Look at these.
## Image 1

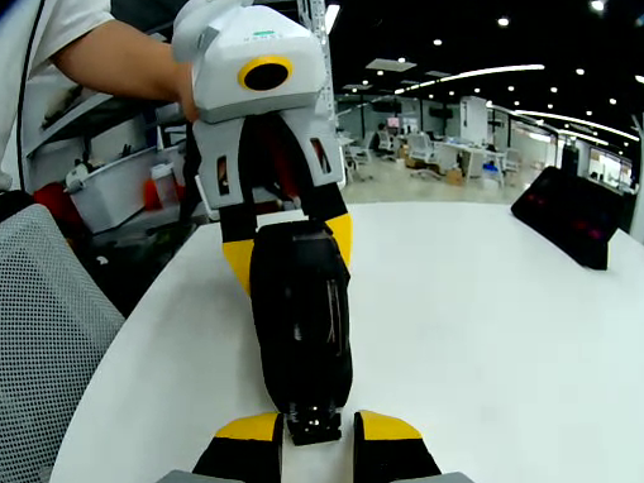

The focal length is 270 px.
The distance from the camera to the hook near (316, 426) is 104 millimeters.
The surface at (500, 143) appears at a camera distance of 4447 millimeters.
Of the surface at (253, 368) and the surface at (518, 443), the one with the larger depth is the surface at (253, 368).
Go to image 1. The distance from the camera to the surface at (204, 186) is 158 millimeters.
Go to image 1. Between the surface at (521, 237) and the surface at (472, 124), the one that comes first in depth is the surface at (521, 237).
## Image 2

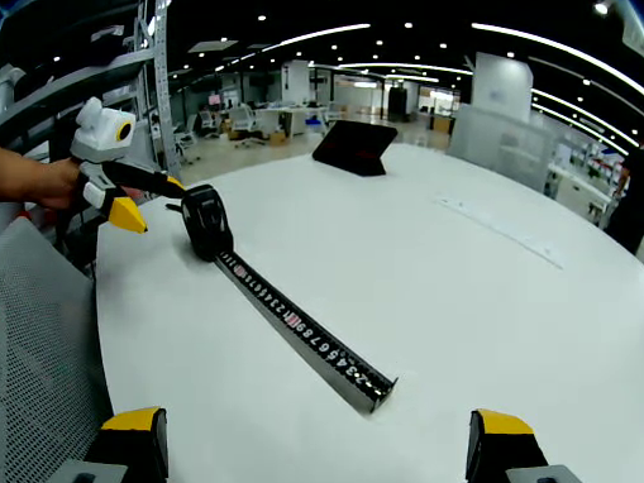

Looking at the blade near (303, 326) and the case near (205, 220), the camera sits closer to the blade.
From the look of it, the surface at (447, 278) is 290 millimeters from the camera.
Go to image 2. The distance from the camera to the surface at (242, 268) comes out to 287 millimeters.
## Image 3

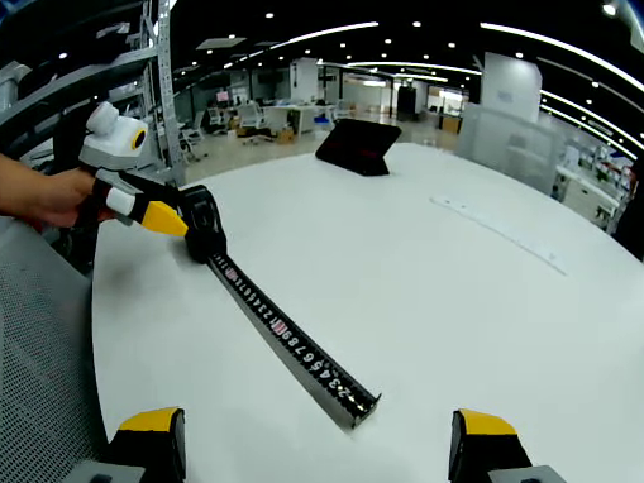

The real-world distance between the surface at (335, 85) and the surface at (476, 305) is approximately 6346 millimeters.
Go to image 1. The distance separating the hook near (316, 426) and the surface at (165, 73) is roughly 290 millimeters.
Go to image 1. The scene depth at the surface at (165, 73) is 177 millimeters.
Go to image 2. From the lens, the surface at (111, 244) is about 368 millimeters away.
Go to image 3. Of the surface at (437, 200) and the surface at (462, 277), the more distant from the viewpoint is the surface at (437, 200).
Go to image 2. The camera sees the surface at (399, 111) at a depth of 5417 millimeters.
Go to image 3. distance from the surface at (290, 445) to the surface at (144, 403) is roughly 123 millimeters
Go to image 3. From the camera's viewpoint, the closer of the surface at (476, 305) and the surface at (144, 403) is the surface at (144, 403).
